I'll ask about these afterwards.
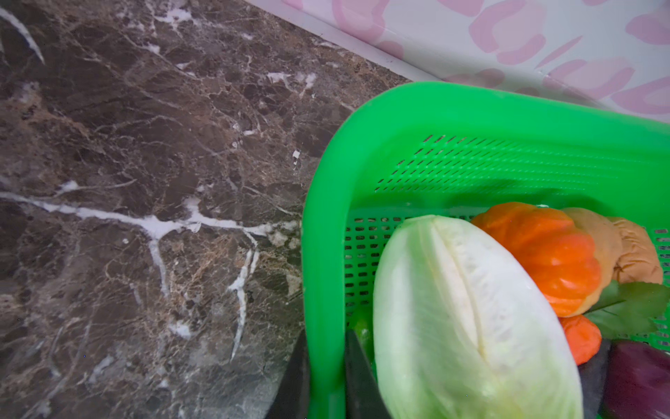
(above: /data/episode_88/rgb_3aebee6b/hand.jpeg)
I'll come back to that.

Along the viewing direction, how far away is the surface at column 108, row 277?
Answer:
155 mm
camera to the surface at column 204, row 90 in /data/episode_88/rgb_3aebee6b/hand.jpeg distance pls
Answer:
191 mm
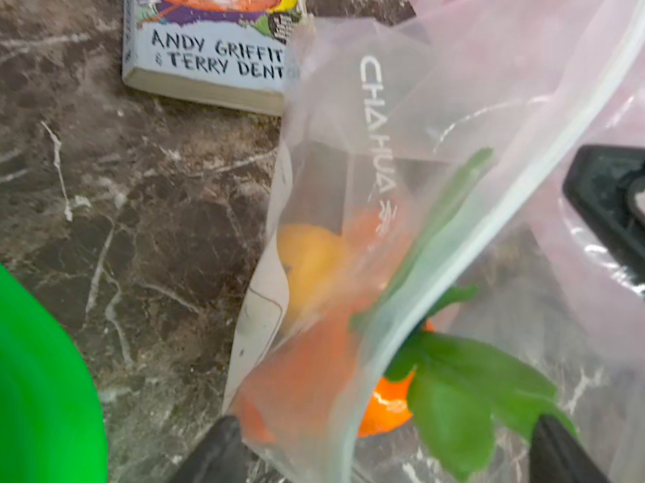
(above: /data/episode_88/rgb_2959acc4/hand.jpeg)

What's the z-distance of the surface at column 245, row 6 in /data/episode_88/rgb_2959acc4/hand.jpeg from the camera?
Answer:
355 mm
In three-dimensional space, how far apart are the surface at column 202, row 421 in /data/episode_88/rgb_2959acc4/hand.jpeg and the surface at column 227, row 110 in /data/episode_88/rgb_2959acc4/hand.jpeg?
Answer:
190 mm
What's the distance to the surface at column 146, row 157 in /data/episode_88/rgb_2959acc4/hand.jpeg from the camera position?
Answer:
313 mm
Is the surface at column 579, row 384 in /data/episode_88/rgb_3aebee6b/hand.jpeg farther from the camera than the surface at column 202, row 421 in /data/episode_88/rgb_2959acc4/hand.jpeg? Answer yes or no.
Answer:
No
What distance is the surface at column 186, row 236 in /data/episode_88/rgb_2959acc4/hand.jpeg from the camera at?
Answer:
313 mm
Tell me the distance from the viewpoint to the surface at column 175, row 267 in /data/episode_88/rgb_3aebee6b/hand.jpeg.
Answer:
165 mm
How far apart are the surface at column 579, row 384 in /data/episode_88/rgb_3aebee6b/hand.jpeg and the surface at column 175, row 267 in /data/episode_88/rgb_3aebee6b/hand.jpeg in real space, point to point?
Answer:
229 mm
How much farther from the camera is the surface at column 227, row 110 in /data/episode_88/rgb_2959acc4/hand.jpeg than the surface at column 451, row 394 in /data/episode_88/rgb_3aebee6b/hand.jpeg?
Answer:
253 mm
